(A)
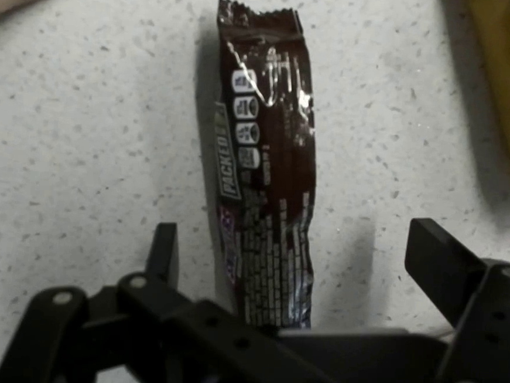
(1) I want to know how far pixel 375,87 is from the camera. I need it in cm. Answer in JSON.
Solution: {"result_cm": 17.1}
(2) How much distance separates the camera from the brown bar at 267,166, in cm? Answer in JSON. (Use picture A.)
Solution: {"result_cm": 14.7}
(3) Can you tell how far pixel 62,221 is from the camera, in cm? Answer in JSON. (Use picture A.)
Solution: {"result_cm": 18.1}
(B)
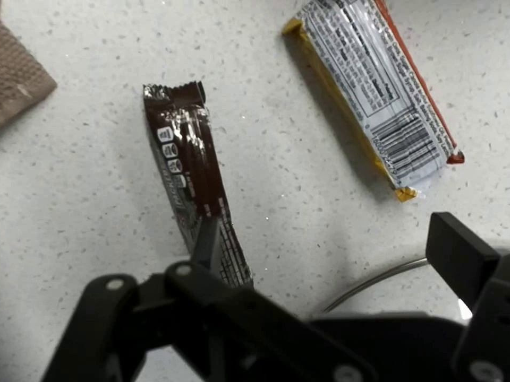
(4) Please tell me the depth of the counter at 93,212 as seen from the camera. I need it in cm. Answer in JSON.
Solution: {"result_cm": 24.4}
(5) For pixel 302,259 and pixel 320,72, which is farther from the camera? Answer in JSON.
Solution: {"result": "pixel 302,259"}
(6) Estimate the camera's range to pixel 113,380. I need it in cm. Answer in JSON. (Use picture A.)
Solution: {"result_cm": 21.2}
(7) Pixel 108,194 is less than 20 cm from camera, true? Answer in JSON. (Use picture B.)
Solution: {"result": false}
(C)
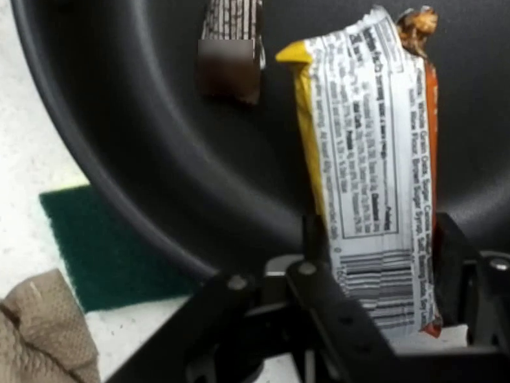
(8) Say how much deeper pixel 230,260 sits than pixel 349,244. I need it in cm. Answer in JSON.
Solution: {"result_cm": 5.7}
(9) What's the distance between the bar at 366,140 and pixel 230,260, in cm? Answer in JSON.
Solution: {"result_cm": 9.5}
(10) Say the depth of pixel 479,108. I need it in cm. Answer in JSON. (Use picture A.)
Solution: {"result_cm": 17.6}
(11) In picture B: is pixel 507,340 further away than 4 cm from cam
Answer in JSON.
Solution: {"result": true}
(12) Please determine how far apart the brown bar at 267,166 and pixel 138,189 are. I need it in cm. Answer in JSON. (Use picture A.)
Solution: {"result_cm": 6.3}
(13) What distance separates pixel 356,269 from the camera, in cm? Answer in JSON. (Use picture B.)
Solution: {"result_cm": 25.3}
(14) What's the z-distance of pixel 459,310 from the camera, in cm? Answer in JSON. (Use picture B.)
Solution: {"result_cm": 26.1}
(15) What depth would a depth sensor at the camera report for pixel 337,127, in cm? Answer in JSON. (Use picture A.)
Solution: {"result_cm": 17.5}
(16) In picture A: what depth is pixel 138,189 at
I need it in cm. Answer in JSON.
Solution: {"result_cm": 17.8}
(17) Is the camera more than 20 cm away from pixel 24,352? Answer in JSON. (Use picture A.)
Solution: {"result": false}
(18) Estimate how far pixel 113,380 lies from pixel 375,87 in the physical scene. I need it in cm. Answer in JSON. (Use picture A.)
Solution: {"result_cm": 18.5}
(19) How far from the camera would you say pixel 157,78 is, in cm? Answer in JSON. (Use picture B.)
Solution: {"result_cm": 21.7}
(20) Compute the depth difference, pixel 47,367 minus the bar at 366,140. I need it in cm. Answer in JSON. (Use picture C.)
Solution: {"result_cm": 13.6}
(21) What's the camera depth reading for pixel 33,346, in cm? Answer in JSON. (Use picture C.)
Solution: {"result_cm": 28.4}
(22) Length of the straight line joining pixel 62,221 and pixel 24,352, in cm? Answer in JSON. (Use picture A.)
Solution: {"result_cm": 10.7}
